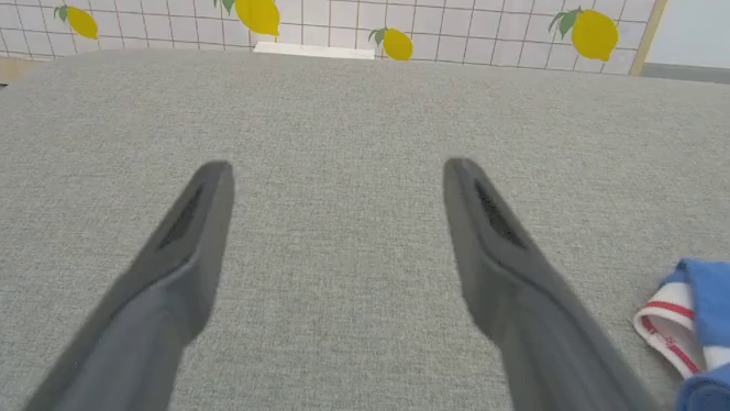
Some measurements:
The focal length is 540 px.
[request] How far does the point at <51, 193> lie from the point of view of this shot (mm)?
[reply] Approximately 280 mm
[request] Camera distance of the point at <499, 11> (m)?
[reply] Approximately 0.842 m
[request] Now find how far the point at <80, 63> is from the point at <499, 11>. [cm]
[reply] Approximately 64.5 cm
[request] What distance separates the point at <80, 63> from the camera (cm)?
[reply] Approximately 41.4 cm
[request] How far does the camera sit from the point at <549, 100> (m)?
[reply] Approximately 0.386 m
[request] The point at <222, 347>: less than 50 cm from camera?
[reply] Yes
